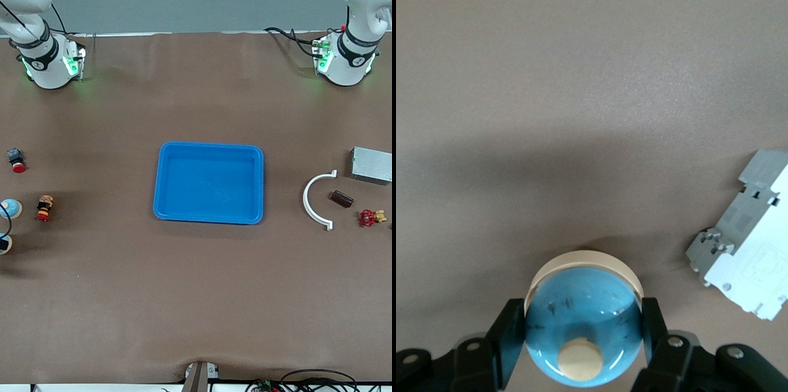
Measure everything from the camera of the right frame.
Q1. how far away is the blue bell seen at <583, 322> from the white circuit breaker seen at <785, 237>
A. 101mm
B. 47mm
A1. A

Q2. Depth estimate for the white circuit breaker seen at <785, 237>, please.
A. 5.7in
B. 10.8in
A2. A

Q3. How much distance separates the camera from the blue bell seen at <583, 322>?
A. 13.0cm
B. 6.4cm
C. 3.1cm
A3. A

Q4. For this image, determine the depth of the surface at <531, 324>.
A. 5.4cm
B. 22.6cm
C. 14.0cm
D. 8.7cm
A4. C

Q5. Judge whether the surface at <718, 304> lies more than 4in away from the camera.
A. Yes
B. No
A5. A

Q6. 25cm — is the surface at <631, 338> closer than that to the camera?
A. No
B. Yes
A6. B

